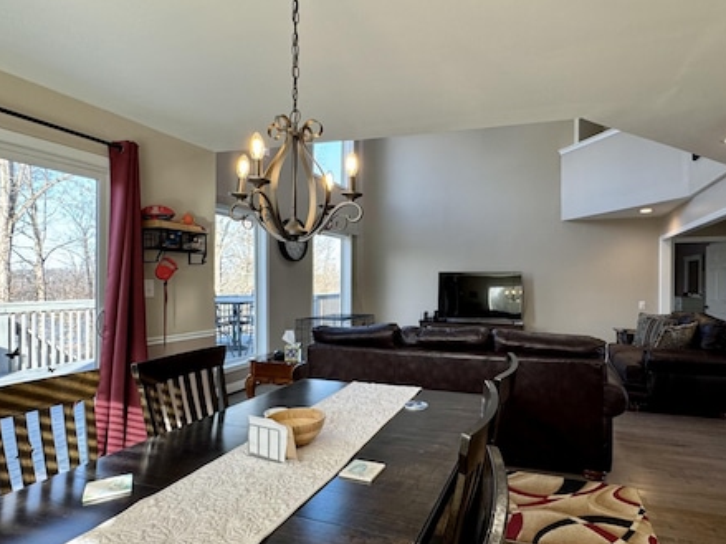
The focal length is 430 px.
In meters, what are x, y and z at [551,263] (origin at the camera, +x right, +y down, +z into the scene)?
(3.02, -0.12, 6.47)

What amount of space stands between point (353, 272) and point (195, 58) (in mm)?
5326

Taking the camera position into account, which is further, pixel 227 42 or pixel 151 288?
pixel 151 288

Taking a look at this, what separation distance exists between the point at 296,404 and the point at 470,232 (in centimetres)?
564

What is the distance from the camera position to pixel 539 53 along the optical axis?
207 cm

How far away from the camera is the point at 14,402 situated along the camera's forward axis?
1.50 m

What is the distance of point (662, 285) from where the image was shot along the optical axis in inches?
224

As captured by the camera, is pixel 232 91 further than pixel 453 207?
No

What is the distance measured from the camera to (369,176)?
7.79 meters

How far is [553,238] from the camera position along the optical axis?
6469mm

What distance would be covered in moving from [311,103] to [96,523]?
2501 millimetres

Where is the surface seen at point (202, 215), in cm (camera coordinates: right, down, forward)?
(-136, -48, 399)

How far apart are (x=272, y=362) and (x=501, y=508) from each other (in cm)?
339

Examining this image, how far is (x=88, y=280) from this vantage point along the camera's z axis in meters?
3.30

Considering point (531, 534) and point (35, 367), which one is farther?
point (35, 367)

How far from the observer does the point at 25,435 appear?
1504 mm

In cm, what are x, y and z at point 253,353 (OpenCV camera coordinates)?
(-123, 97, 523)

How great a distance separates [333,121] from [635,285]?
522 centimetres

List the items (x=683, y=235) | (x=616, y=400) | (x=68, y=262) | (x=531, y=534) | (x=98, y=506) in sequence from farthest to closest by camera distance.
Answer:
(x=683, y=235) > (x=68, y=262) > (x=616, y=400) > (x=531, y=534) > (x=98, y=506)

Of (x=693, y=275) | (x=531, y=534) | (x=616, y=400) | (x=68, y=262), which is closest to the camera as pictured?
(x=531, y=534)

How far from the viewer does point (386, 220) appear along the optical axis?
7.66m

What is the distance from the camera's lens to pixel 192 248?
3.72 metres

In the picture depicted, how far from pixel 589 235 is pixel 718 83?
4.39m
